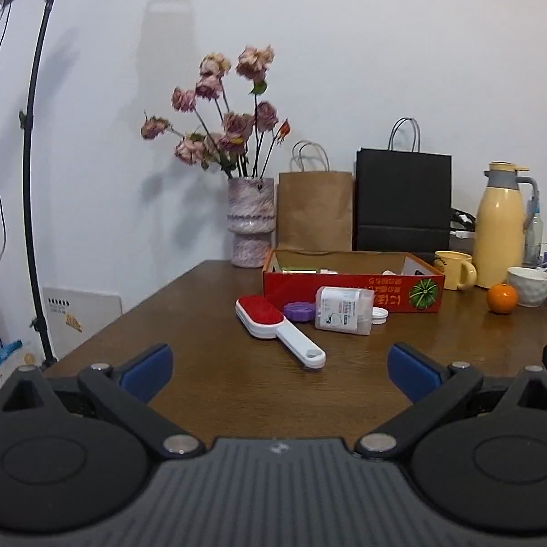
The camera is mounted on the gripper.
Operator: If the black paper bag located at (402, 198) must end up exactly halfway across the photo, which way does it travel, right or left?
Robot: left
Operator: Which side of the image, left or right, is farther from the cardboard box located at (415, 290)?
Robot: left
